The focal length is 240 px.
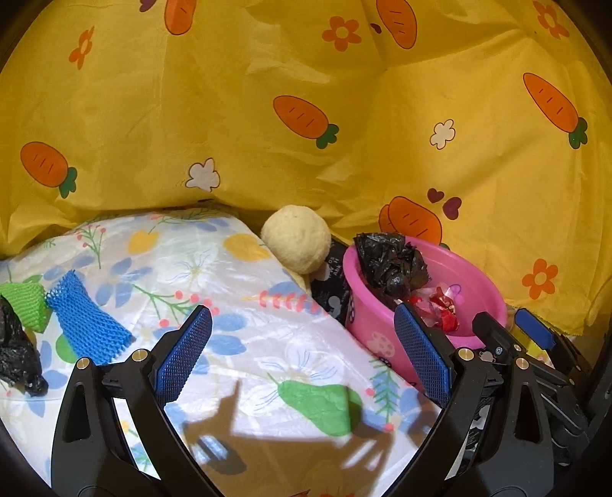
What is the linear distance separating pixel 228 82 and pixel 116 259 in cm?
35.8

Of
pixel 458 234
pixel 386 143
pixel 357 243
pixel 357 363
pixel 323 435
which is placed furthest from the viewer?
pixel 386 143

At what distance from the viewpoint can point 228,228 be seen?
1.319 feet

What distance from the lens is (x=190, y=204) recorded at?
0.455m

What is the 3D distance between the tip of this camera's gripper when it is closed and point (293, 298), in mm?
175

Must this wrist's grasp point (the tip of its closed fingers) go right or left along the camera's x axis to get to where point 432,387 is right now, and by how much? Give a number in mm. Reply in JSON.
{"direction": "right", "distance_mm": 49}

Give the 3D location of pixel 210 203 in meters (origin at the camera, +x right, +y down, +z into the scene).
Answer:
(-0.202, -0.089, 0.479)

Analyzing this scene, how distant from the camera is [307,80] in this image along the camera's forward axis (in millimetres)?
400

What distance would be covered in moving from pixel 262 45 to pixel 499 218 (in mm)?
573

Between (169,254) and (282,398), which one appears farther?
(169,254)

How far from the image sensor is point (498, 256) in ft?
1.130

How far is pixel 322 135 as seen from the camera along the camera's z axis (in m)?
0.493

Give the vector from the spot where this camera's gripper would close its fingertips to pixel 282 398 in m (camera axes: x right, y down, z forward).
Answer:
(-0.019, 0.109, 0.052)

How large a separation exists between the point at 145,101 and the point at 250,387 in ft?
1.250

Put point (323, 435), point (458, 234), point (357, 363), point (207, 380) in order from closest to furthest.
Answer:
point (323, 435) → point (207, 380) → point (357, 363) → point (458, 234)

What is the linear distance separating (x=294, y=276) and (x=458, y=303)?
0.307m

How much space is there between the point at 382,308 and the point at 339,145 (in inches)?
17.14

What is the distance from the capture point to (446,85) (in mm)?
327

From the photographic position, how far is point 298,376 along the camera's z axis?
20.6 centimetres

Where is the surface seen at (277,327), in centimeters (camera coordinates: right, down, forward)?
(-3.0, 9.7, 25.7)

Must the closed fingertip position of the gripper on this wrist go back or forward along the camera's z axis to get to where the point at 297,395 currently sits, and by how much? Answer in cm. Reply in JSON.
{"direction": "forward", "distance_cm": 5.7}

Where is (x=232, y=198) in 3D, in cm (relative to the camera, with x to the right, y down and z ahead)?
(-13.5, -8.7, 42.9)

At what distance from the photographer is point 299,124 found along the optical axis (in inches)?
18.16

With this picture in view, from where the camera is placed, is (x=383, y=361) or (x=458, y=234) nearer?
(x=383, y=361)

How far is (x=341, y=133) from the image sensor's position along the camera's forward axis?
50.3cm

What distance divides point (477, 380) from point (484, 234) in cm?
44.5

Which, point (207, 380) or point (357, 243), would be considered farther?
point (357, 243)
